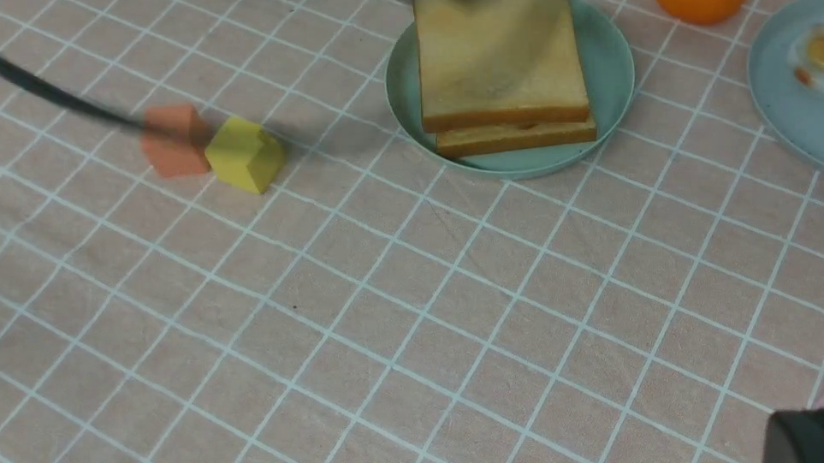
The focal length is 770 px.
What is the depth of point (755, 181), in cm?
55.4
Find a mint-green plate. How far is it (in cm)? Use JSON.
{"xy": [600, 39], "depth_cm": 61.0}
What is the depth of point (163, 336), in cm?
50.7
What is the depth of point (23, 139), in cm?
58.9
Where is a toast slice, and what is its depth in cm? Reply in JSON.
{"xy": [501, 72], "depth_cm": 54.4}
